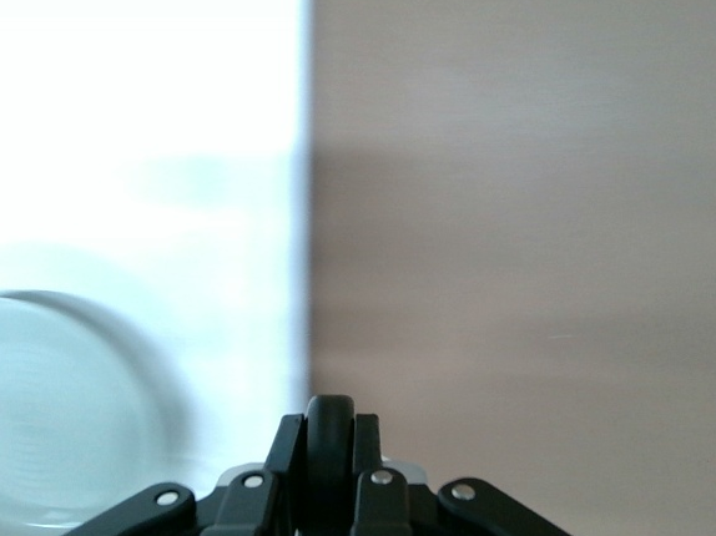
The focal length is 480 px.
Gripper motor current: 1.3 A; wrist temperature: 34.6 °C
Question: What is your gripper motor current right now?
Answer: My gripper motor current is 1.3 A.

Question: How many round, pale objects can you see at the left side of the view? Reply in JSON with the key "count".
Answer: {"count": 1}

Question: Nearer to camera: the spot near (x=329, y=444), or the spot near (x=120, y=112)? Tell me briefly.
Answer: The spot near (x=329, y=444), I think.

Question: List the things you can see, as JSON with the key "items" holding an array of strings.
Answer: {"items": ["black gripper", "pale round object", "bright white surface", "brownish-grey surface"]}

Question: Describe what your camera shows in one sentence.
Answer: A black gripper points toward a blurry scene with a bright white surface and a pale round object on the left and a plain brownish-grey surface on the right.

